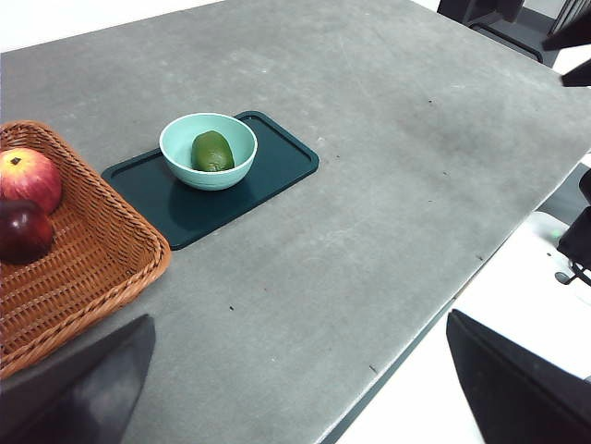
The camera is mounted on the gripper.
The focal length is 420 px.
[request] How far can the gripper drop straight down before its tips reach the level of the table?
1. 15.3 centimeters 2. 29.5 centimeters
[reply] 2
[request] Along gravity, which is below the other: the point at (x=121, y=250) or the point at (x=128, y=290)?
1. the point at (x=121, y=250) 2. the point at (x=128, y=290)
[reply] 1
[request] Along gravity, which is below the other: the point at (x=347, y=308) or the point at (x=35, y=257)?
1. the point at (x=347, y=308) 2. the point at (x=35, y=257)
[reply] 1
